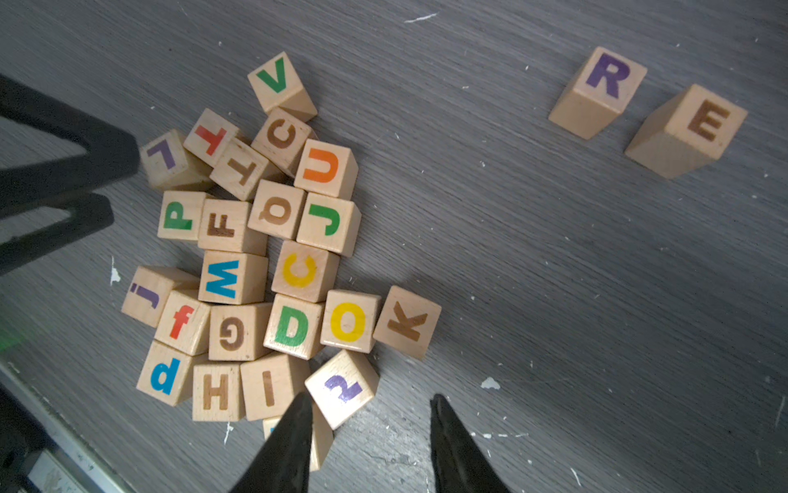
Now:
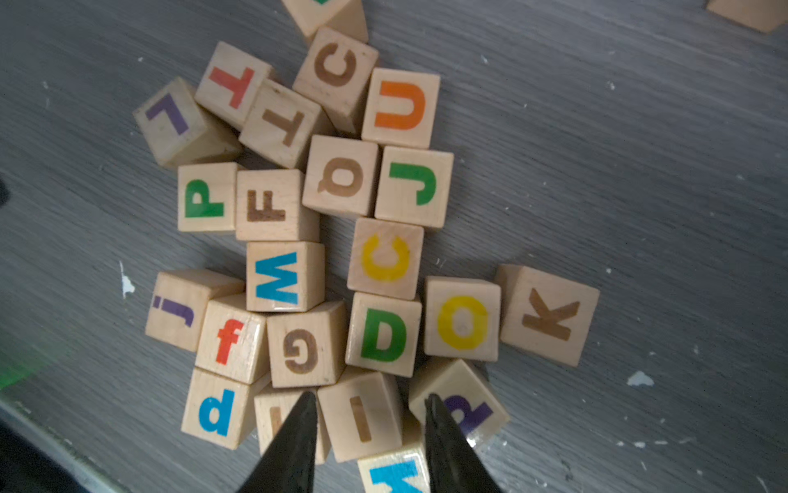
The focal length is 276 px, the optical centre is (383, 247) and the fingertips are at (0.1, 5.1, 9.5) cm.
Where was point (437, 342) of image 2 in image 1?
[329, 335]
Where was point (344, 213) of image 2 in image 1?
[276, 236]
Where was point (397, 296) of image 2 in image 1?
[304, 299]
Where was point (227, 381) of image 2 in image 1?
[176, 352]
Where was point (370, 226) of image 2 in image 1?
[292, 247]
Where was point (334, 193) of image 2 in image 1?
[270, 221]
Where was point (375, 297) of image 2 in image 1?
[289, 298]
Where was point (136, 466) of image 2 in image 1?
[97, 424]
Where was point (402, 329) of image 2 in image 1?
[305, 323]
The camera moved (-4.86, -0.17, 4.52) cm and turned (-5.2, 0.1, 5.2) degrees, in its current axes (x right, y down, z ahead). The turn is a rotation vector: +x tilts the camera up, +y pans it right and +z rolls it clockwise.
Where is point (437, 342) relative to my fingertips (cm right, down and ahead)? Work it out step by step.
In image 1: (329, 335)
Lens distortion: small
Corrected for the turn = (329, 335) rotated by (5.2, -0.1, -5.2) degrees = (337, 313)
Parallax in x = 337 − 437 = -100 px
Pixels from centre = 337 − 383 = -46 px
Depth = (focal length × move right − pixels from centre × move ahead) ÷ parallax = (276 × (-4.86) − (-46) × 4.52) ÷ (-100) = (-1341.36 − (-207.92)) ÷ (-100) = -1133.44 ÷ (-100) = 11.3 cm
Right of the camera ≈ 2.2 cm
Down from the camera ≈ 3.6 cm
Offset = (right, down, depth) − fingertips = (2.2, 3.6, 11.3) − (0.1, 5.1, 9.5) = (2.1, -1.5, 1.8) cm
Would closing now pinch that exact spot? no
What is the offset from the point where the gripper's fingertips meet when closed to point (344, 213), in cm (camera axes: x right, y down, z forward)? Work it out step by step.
In image 1: (276, 236)
Lens distortion: small
Corrected for the turn = (276, 236) rotated by (5.2, -0.1, -5.2) degrees = (273, 221)
Parallax in x = 273 − 344 = -71 px
Pixels from centre = 273 − 383 = -110 px
Depth = (focal length × move right − pixels from centre × move ahead) ÷ parallax = (276 × (-4.86) − (-110) × 4.52) ÷ (-71) = (-1341.36 − (-497.2)) ÷ (-71) = -844.16 ÷ (-71) = 11.9 cm
Right of the camera = (x − centre x) × depth ÷ focal length = (344 − 383) × 11.9 ÷ 276 = -1.7 cm
Down from the camera = (y − centre y) × depth ÷ focal length = (213 − 247) × 11.9 ÷ 276 = -1.5 cm
Offset = (right, down, depth) − fingertips = (-1.7, -1.5, 11.9) − (0.1, 5.1, 9.5) = (-1.8, -6.6, 2.4) cm
Would closing now pinch that exact spot? no
